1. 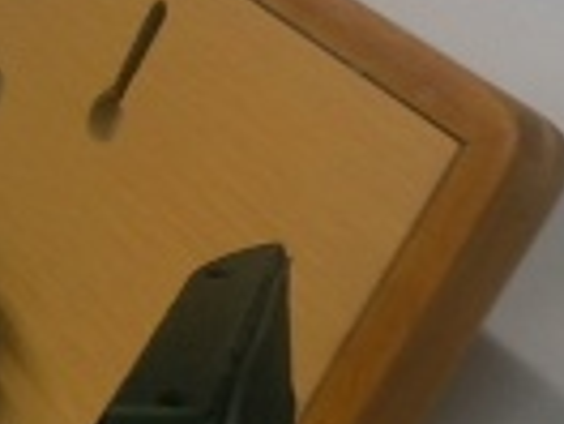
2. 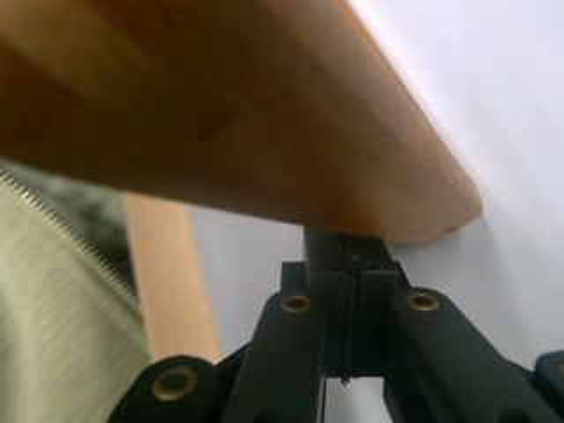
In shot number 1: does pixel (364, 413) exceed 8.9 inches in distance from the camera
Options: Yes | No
No
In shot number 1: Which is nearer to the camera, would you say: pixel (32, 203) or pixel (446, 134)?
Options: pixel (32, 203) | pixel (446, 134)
pixel (446, 134)
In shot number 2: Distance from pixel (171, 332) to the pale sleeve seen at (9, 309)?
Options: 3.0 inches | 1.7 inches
3.0 inches
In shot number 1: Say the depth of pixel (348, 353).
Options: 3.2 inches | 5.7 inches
5.7 inches
